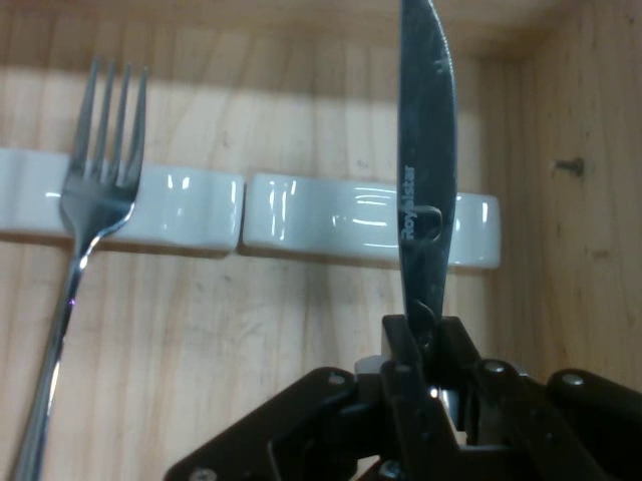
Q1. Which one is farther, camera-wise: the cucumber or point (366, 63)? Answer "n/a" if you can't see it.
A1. n/a

Q2. Under 400 mm from the camera, point (325, 228)?
A2. Yes

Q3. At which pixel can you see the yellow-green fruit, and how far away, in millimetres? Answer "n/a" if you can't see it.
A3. n/a

Q4. Estimate, in the real 3D scene, the distance from the knife at (426, 170) to point (548, 95). Answer "n/a" if you can't see it.
A4. Around 138 mm

Q5. is point (323, 363) further away than 390 mm from cam
A5. No

